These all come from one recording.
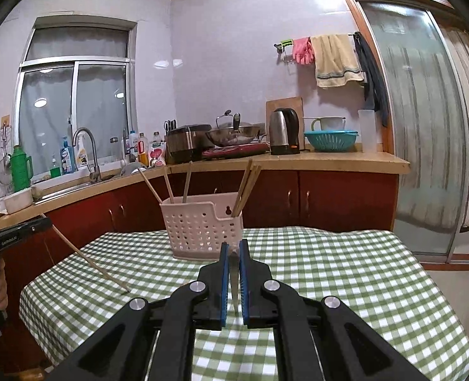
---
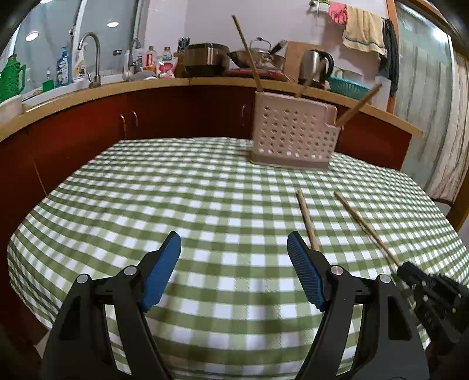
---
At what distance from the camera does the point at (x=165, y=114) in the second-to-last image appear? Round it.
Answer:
From the look of it, the point at (x=165, y=114) in the second-to-last image is 1.64 m from the camera.
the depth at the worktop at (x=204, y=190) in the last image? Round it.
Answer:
In camera coordinates, the worktop at (x=204, y=190) in the last image has a depth of 0.28 m.
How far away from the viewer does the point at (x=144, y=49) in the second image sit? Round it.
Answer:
The point at (x=144, y=49) in the second image has a depth from the camera of 0.82 m.
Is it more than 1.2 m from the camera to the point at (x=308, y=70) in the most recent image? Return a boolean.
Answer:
false
